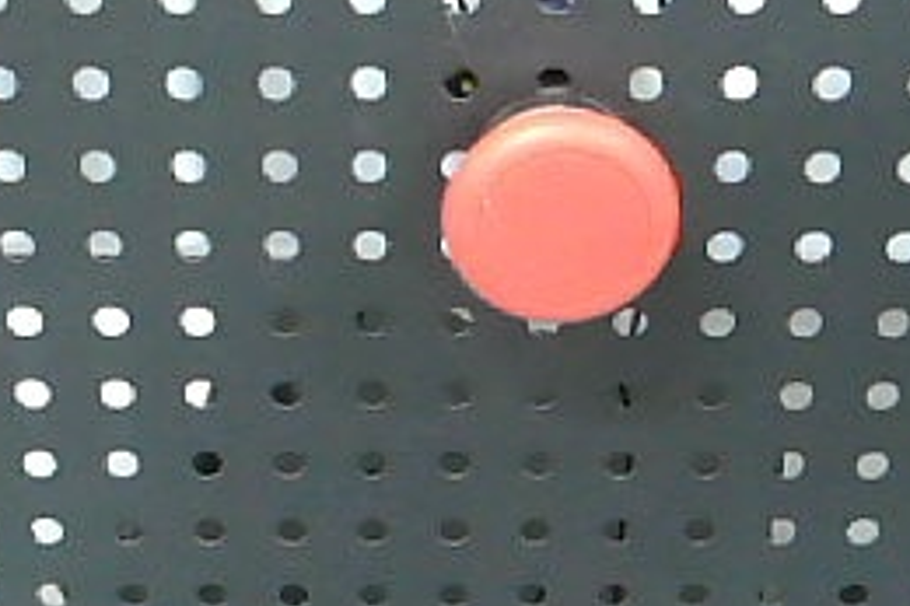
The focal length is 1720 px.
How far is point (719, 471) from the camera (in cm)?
32.7
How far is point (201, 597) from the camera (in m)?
0.34
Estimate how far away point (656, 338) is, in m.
0.32
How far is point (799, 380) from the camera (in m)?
0.32
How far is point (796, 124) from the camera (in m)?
0.29
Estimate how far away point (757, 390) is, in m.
0.32
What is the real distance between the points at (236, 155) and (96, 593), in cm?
10.1
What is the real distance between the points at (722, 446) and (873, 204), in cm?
5.5
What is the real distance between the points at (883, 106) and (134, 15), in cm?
12.8
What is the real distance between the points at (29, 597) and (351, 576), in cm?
6.4
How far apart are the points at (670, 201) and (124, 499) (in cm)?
12.5
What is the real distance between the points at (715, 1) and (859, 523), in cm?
11.4
